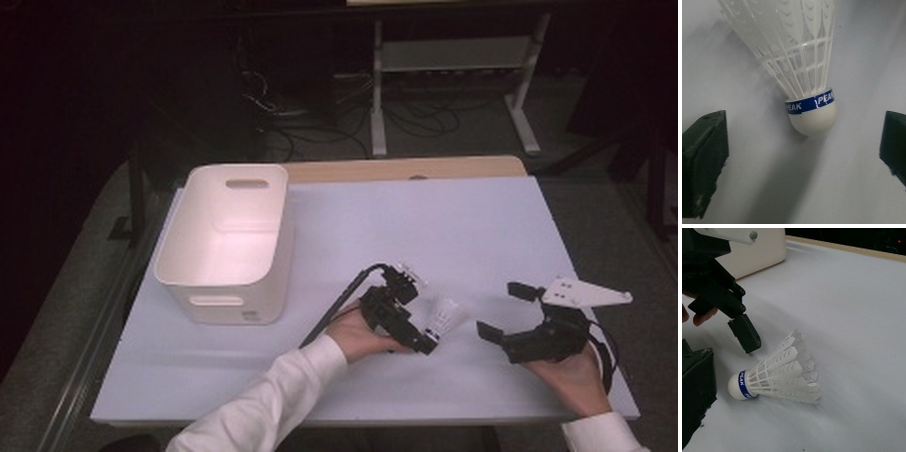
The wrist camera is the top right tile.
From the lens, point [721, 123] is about 3.3 inches away.
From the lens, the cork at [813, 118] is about 4.4 inches away.
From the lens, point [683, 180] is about 2.4 inches away.
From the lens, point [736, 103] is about 4.8 inches away.
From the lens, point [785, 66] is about 4.1 inches away.
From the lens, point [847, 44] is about 6.3 inches away.
